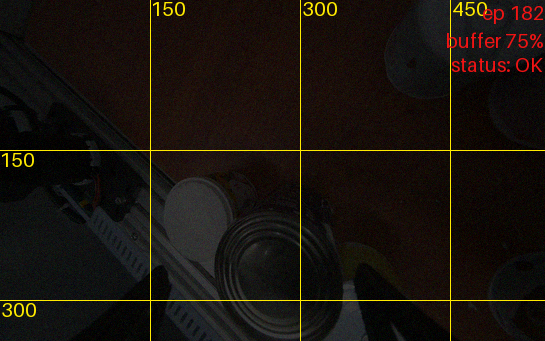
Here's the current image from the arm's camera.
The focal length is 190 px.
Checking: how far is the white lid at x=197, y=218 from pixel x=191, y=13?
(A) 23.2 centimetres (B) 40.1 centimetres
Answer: (A)
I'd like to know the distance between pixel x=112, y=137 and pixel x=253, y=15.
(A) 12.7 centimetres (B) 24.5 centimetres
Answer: (B)
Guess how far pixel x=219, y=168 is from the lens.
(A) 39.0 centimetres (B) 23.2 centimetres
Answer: (B)
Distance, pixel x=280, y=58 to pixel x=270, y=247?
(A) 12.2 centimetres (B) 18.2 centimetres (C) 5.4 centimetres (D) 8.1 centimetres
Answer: (B)
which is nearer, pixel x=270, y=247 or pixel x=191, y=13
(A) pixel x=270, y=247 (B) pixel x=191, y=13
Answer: (A)
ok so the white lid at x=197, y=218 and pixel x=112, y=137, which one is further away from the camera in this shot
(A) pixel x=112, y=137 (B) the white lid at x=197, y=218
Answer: (A)
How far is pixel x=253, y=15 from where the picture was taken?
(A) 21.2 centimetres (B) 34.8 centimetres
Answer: (A)
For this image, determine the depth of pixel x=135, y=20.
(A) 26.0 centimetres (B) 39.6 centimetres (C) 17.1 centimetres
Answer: (A)
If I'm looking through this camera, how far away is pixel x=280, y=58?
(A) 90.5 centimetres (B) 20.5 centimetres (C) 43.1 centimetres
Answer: (B)
